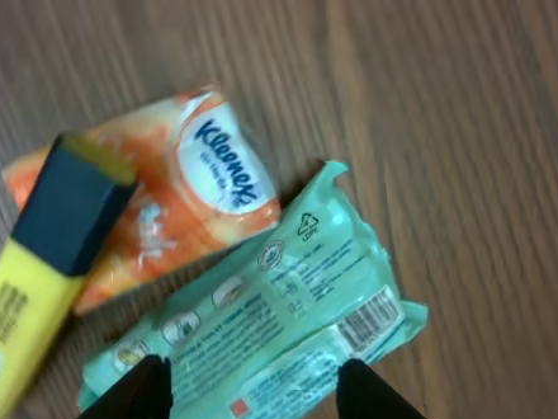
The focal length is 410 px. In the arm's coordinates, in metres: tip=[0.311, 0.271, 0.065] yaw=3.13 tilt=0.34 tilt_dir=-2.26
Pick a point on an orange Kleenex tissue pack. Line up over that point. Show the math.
Orange Kleenex tissue pack: pixel (203, 203)
Where the gripper would land: (228, 308)
Gap right in the picture ≈ -0.008 m
Gap up in the picture ≈ 0.036 m
Picture right, in the arm's axes = (cos(yaw), sin(yaw)) = (cos(3.13), sin(3.13)) = (-1.000, 0.012)
Picture up, in the arm's axes = (-sin(yaw), cos(yaw)) = (-0.012, -1.000)
Move = gap right × picture right + gap up × picture up = -0.008 × (-1.000, 0.012) + 0.036 × (-0.012, -1.000) = (0.008, -0.036) m
Goal = tip + move = (0.311, 0.271) + (0.008, -0.036) = (0.319, 0.235) m
Distance to move = √(0.008² + (-0.036)²) = 0.037 m
Lined up before the move (within 0.02 m)? 0.037 ≥ 0.02, so no
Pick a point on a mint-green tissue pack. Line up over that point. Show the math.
Mint-green tissue pack: pixel (293, 309)
Where the gripper would land: (228, 308)
Gap right in the picture ≈ 0.024 m
Gap up in the picture ≈ -0.003 m
Picture right, in the arm's axes = (cos(yaw), sin(yaw)) = (cos(3.13), sin(3.13)) = (-1.000, 0.012)
Picture up, in the arm's axes = (-sin(yaw), cos(yaw)) = (-0.012, -1.000)
Move = gap right × picture right + gap up × picture up = 0.024 × (-1.000, 0.012) + (-0.003) × (-0.012, -1.000) = (-0.024, 0.003) m
Goal = tip + move = (0.311, 0.271) + (-0.024, 0.003) = (0.287, 0.274) m
Distance to move = √((-0.024)² + 0.003²) = 0.024 m
Lined up before the move (within 0.02 m)? 0.024 ≥ 0.02, so no
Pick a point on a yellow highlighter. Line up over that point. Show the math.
Yellow highlighter: pixel (85, 183)
Where the gripper would land: (228, 308)
Gap right in the picture ≈ -0.041 m
Gap up in the picture ≈ 0.044 m
Picture right, in the arm's axes = (cos(yaw), sin(yaw)) = (cos(3.13), sin(3.13)) = (-1.000, 0.012)
Picture up, in the arm's axes = (-sin(yaw), cos(yaw)) = (-0.012, -1.000)
Move = gap right × picture right + gap up × picture up = -0.041 × (-1.000, 0.012) + 0.044 × (-0.012, -1.000) = (0.040, -0.044) m
Goal = tip + move = (0.311, 0.271) + (0.040, -0.044) = (0.351, 0.227) m
Distance to move = √(0.040² + (-0.044)²) = 0.059 m
Lined up before the move (within 0.02 m)? 0.059 ≥ 0.02, so no
